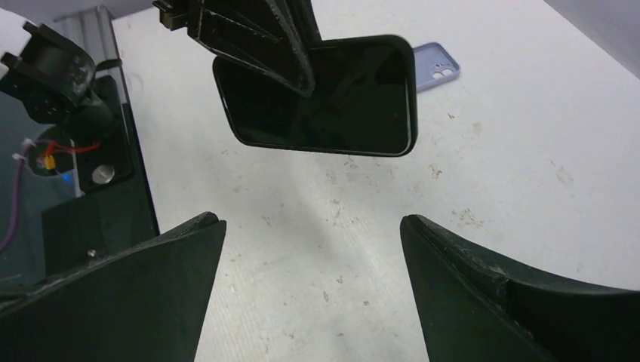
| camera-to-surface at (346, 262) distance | 37.8 centimeters |
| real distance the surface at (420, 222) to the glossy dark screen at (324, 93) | 11.5 centimeters |
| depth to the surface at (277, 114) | 24.0 centimeters |
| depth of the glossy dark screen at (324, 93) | 21.3 centimeters |
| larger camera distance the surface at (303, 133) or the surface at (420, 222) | the surface at (303, 133) |
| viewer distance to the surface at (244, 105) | 25.1 centimeters |
